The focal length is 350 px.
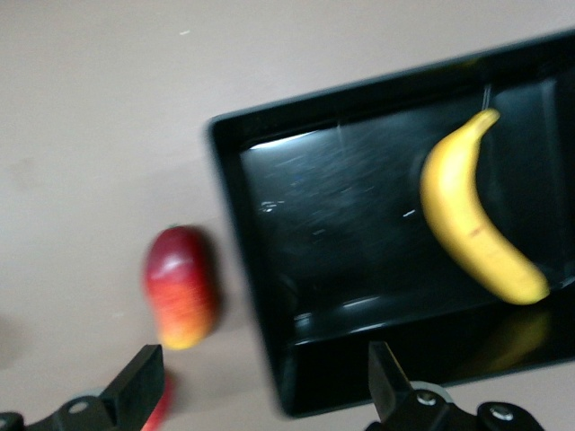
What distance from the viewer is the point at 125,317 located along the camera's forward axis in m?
0.373

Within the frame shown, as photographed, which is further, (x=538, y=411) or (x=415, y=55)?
(x=538, y=411)

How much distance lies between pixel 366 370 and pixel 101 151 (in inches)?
13.01

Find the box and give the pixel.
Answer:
[243,215]

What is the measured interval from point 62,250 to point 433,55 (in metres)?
0.422

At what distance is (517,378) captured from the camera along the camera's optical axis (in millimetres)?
374

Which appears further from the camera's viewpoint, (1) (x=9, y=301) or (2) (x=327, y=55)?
(1) (x=9, y=301)

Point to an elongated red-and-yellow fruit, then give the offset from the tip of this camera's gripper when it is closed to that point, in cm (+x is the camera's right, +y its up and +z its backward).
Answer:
[181, 287], offset (-8.6, 0.1, -14.6)

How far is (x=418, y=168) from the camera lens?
343mm

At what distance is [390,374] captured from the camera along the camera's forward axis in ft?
0.396

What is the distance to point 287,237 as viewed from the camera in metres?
0.355

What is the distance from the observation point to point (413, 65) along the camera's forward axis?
0.331 metres

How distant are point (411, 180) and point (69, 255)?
1.186 ft

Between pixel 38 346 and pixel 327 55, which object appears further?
pixel 38 346

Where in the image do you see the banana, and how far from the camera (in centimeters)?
[472, 230], 31.3 centimeters

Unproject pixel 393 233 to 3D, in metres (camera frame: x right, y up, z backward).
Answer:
(0.104, -0.014, -0.353)

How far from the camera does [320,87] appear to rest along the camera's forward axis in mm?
335

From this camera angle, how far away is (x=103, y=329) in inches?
14.77

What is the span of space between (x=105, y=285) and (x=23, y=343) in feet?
0.382

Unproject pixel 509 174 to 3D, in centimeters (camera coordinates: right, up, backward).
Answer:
(21.7, 4.4, -34.2)
